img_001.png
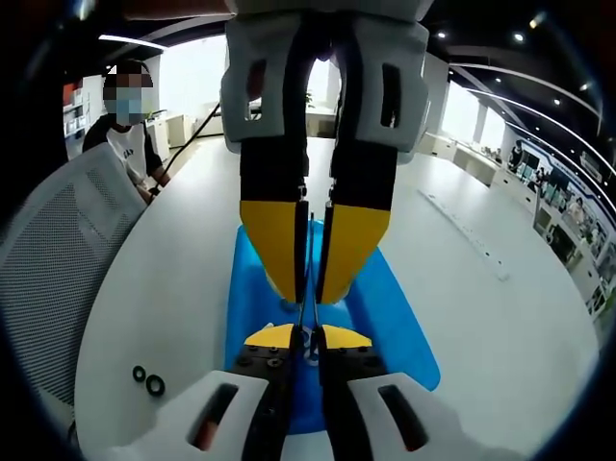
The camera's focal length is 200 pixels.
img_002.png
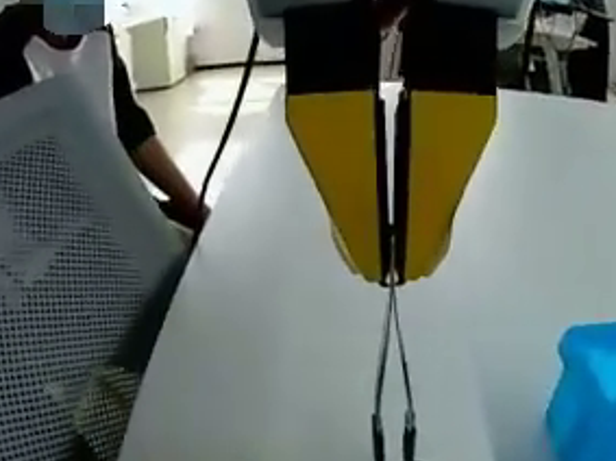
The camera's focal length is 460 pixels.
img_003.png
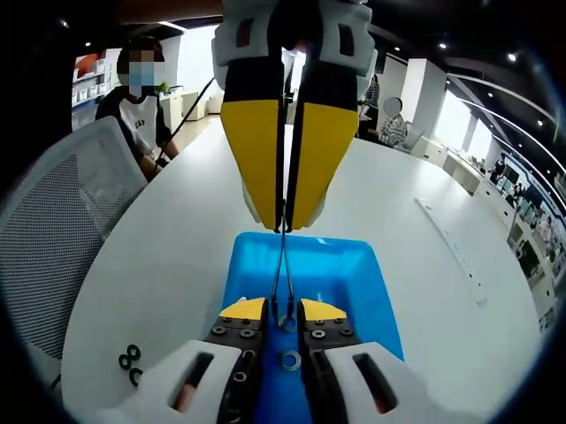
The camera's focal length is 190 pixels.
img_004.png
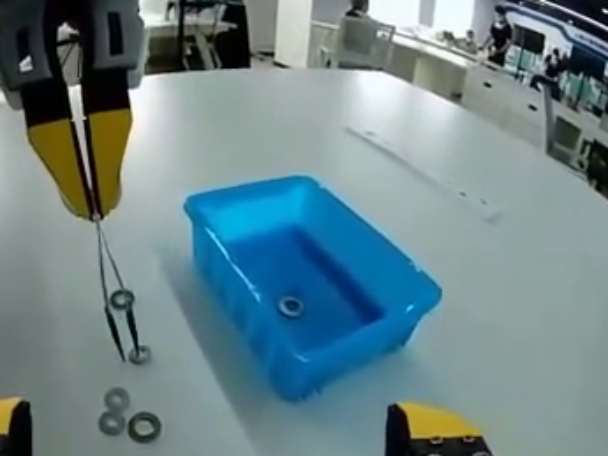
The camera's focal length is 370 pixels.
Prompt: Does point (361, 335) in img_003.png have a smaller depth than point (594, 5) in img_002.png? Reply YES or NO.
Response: YES

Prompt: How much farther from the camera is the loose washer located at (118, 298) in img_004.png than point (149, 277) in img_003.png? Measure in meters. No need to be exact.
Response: 0.09 m

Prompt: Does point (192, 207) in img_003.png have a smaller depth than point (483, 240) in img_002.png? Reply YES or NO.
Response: YES

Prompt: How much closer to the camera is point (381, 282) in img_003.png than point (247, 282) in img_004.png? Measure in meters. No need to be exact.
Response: 0.09 m

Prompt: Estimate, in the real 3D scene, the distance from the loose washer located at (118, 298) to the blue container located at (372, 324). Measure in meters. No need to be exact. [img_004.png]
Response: 0.18 m

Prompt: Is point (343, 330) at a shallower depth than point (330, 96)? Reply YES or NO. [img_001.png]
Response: YES

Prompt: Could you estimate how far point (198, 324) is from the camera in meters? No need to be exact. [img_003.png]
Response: 0.13 m

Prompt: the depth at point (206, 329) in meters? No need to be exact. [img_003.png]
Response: 0.13 m

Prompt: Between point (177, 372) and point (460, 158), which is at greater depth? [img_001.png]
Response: Point (460, 158)

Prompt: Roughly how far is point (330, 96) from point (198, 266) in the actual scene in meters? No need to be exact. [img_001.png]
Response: 4.22 m

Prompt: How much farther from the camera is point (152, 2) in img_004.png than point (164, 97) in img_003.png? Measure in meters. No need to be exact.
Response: 1.01 m

